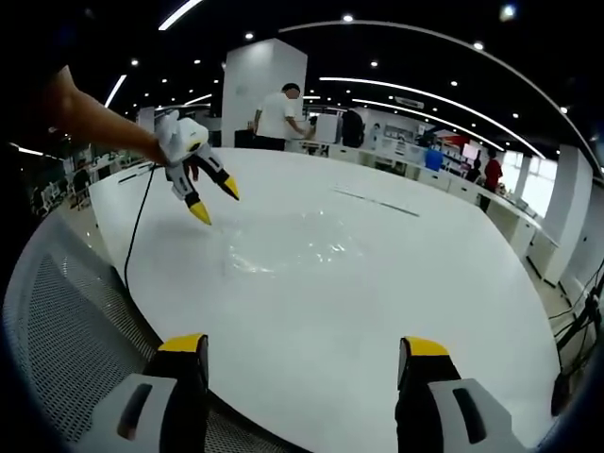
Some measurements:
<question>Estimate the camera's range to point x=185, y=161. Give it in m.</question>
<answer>Roughly 0.296m from the viewpoint.</answer>
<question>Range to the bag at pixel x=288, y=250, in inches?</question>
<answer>About 12.4in from the camera.</answer>
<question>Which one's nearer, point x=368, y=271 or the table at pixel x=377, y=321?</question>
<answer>The table at pixel x=377, y=321 is closer to the camera.</answer>
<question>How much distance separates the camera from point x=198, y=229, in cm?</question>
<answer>The camera is 34.5cm from point x=198, y=229.</answer>
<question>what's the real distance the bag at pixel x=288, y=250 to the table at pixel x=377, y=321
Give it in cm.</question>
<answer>Looks like 17.3cm.</answer>
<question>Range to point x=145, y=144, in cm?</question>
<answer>Roughly 24.9cm from the viewpoint.</answer>
